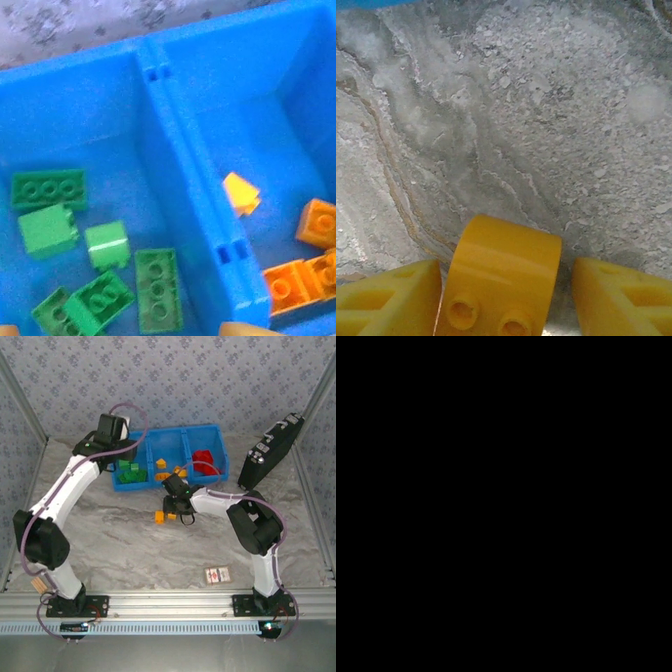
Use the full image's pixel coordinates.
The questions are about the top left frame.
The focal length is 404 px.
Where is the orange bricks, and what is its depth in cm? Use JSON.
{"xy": [323, 222], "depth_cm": 33.6}
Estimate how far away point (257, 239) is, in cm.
34.9
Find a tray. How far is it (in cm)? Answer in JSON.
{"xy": [57, 103], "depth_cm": 32.5}
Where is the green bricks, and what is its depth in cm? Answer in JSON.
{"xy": [49, 230], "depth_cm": 32.5}
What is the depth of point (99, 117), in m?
0.355
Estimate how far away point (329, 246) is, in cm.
33.0
